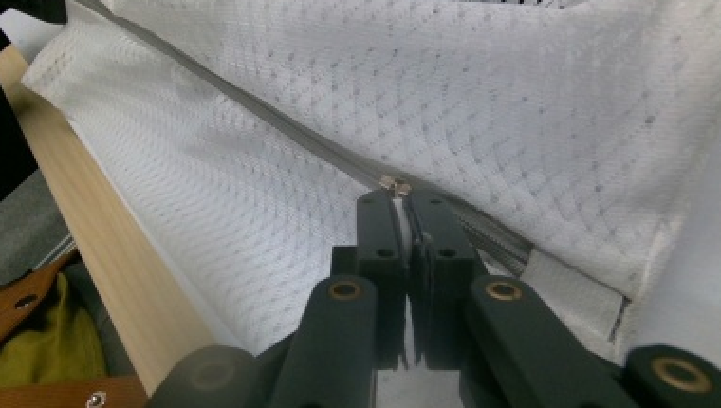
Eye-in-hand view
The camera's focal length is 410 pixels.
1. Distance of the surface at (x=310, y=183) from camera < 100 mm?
nope
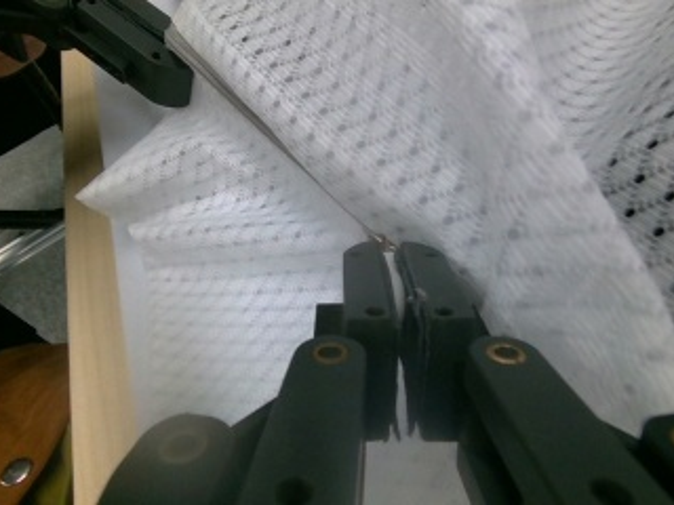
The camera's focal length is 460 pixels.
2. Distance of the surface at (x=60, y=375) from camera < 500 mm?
yep
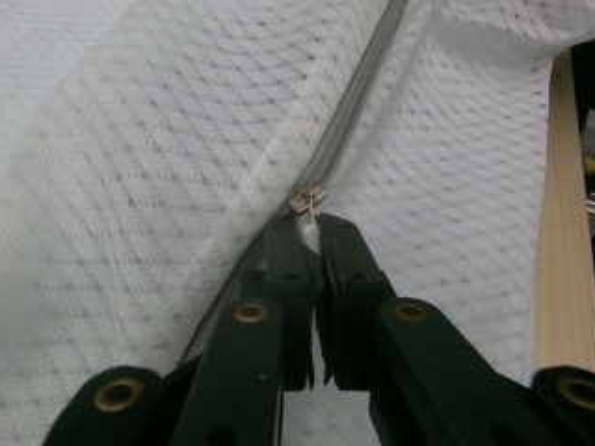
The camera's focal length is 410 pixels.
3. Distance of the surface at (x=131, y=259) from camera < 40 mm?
nope
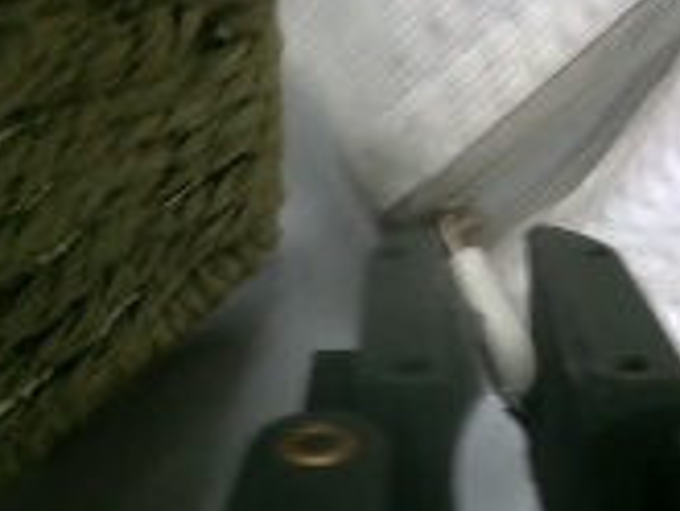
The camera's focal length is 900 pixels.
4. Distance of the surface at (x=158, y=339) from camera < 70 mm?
nope
